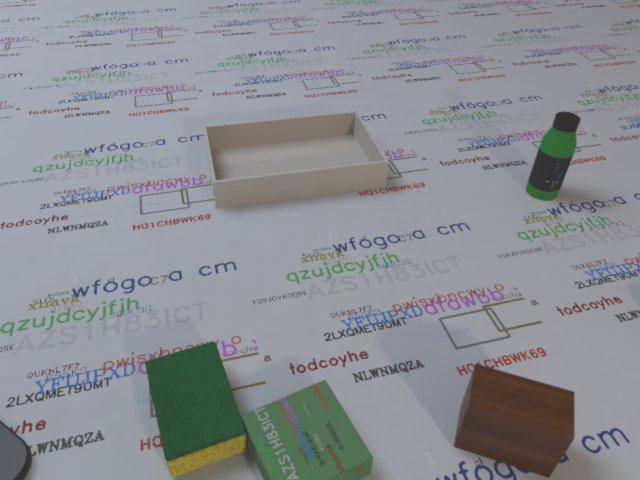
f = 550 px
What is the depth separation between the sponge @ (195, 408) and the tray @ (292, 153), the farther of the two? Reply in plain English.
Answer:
Around 35.5 centimetres deeper.
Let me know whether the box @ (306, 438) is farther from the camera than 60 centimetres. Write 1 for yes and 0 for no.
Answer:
0
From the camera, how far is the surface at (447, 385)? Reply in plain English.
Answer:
That's 51.4 centimetres.
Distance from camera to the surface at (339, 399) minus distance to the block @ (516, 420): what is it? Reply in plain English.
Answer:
Roughly 8.4 centimetres.
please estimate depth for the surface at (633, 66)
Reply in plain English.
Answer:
That's 108.7 centimetres.
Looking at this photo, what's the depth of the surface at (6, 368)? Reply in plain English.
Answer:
51.7 centimetres.
